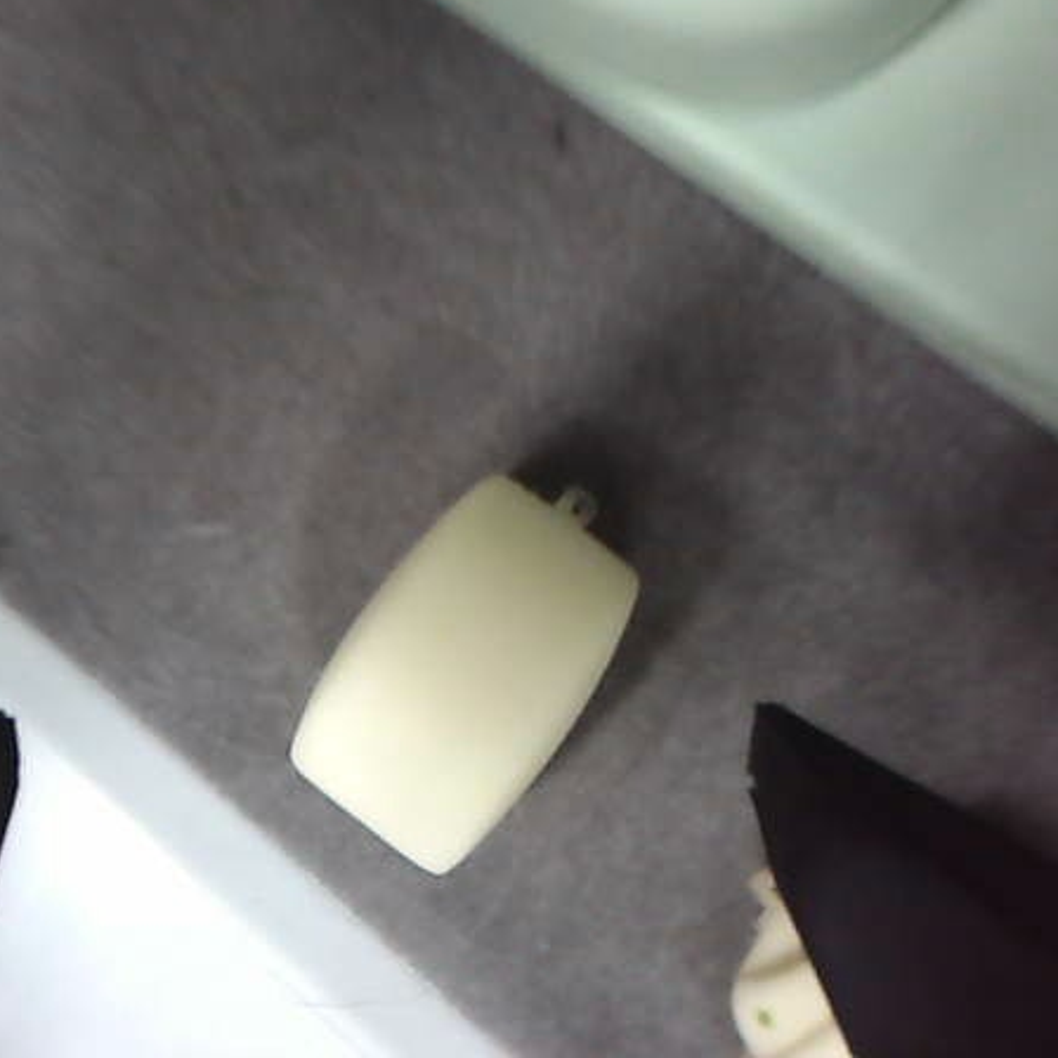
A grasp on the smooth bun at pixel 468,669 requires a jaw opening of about 3.6 centimeters.
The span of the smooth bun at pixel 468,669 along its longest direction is 7.1 centimeters.
